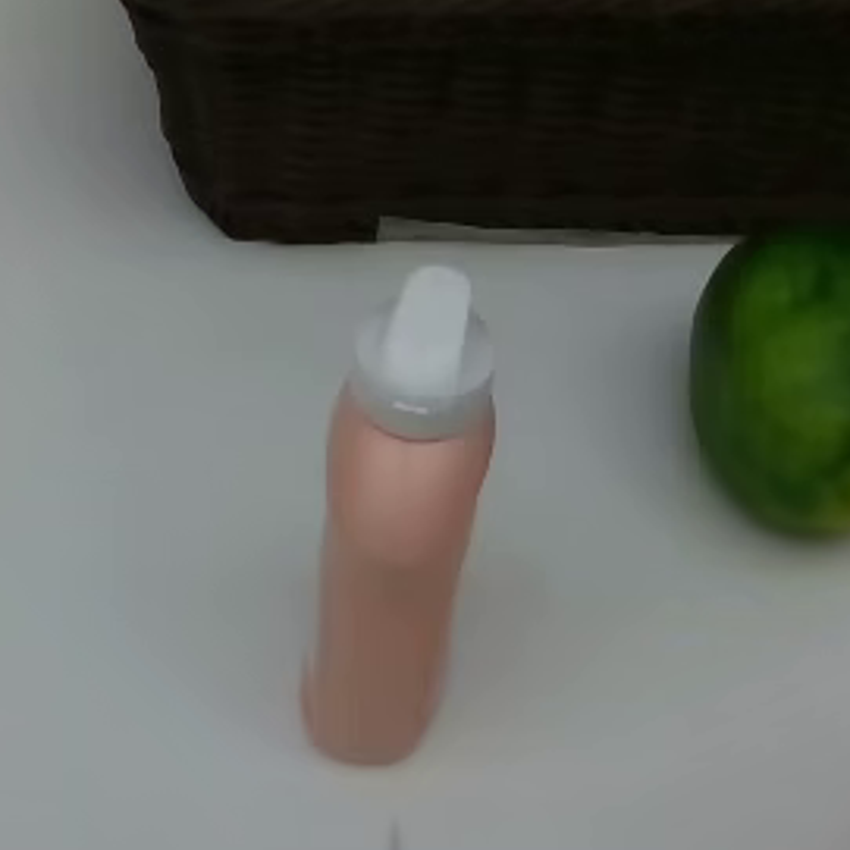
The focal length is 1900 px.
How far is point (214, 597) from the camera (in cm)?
46.0
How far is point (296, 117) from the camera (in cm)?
49.4
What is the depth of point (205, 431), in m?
0.49
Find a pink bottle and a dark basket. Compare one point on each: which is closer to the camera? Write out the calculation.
Pink bottle: at (396, 550), depth ≈ 37.0 cm
Dark basket: at (610, 64), depth ≈ 48.0 cm
Comparison: 37.0 < 48.0
Closer to the camera: pink bottle
